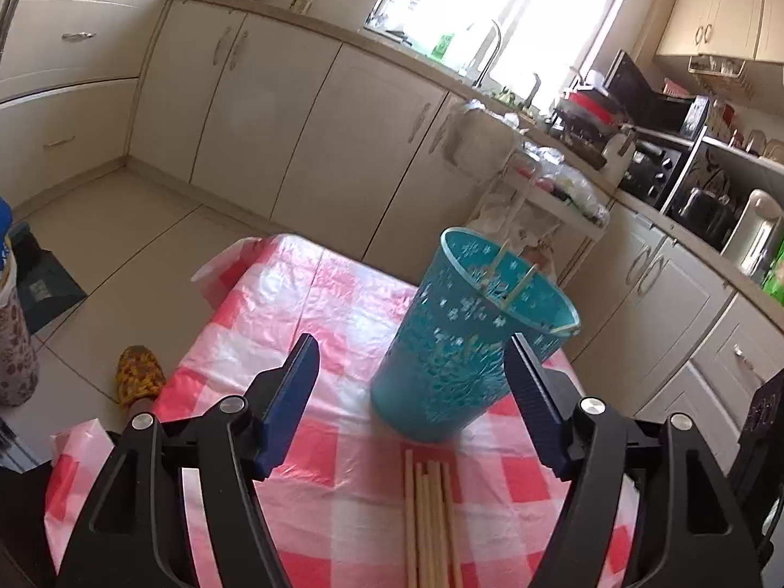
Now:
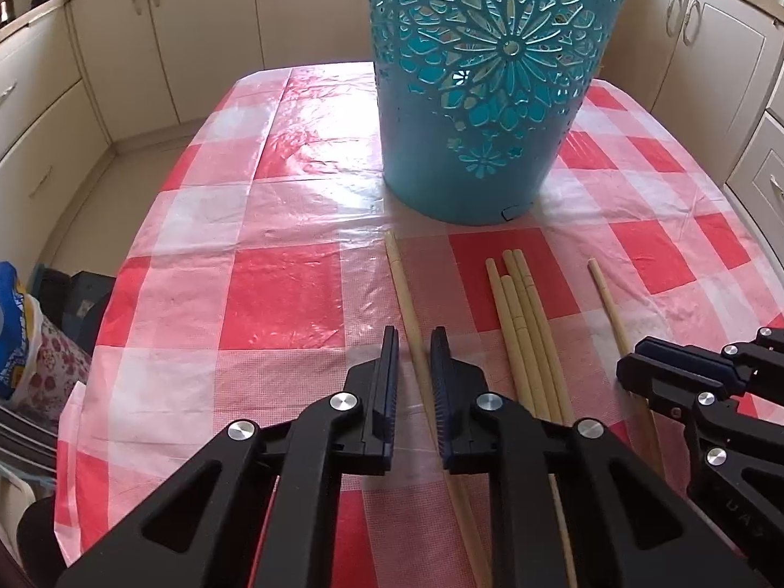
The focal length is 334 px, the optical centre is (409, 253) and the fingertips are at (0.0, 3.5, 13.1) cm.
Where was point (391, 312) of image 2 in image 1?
[361, 476]
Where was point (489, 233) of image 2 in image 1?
[423, 447]
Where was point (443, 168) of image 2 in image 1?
[411, 408]
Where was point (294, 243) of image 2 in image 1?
[311, 417]
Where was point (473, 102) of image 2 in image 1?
[444, 393]
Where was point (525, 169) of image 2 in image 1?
[457, 423]
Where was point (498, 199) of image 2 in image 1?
[435, 432]
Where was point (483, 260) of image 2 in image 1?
[415, 462]
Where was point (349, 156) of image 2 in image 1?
[351, 365]
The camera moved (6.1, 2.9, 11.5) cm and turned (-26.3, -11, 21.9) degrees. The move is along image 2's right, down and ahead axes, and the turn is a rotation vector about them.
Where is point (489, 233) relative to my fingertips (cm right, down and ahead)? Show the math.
In image 1: (423, 447)
Lens distortion: too large to triangulate
Depth ≈ 17.5 cm
Right of the camera = (x - centre x) * depth / focal length = (489 - 409) * 17.5 / 334 = 4.2 cm
Down from the camera = (y - centre y) * depth / focal length = (233 - 253) * 17.5 / 334 = -1.0 cm
Offset = (right, down, depth) - fingertips = (4.2, -1.0, 17.5) - (0.0, 3.5, 13.1) = (4.2, -4.5, 4.4) cm
Is that point where the fingertips would close? no
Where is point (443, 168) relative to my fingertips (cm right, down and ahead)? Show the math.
In image 1: (411, 408)
Lens distortion: too large to triangulate
Depth ≈ 15.1 cm
Right of the camera = (x - centre x) * depth / focal length = (443 - 409) * 15.1 / 334 = 1.5 cm
Down from the camera = (y - centre y) * depth / focal length = (168 - 253) * 15.1 / 334 = -3.8 cm
Offset = (right, down, depth) - fingertips = (1.5, -3.8, 15.1) - (0.0, 3.5, 13.1) = (1.5, -7.3, 2.0) cm
Is that point where the fingertips would close? no
